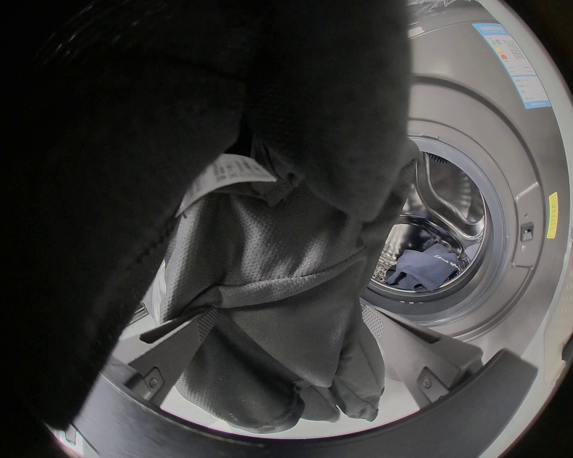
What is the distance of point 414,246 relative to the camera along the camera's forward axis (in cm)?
45.9

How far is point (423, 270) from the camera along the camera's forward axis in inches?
10.75

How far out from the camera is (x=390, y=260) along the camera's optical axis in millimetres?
526

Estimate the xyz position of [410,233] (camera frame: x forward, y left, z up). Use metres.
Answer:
(0.452, -0.433, -0.016)

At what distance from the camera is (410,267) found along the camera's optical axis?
0.964 ft

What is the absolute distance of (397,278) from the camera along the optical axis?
326 millimetres

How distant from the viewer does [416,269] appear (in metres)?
0.28

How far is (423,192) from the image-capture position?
0.34 metres

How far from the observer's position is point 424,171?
0.32 metres

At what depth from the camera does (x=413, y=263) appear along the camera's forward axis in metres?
0.32

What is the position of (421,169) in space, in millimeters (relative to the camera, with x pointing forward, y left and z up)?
(319, -362, 160)
